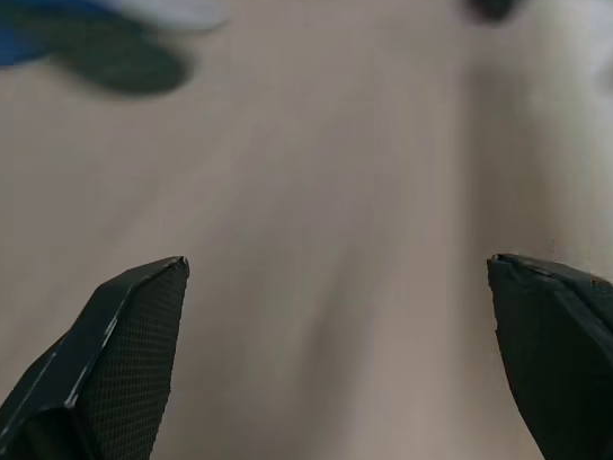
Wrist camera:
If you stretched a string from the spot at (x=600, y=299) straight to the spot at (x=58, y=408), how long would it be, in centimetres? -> ~8.0 cm
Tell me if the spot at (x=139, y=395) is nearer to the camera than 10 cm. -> yep
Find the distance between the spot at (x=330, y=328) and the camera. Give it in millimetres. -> ~228 mm
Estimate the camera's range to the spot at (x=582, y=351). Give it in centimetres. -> ~6.6 cm
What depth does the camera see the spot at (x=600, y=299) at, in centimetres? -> ~7.0 cm
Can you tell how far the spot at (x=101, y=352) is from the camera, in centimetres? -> ~6.1 cm
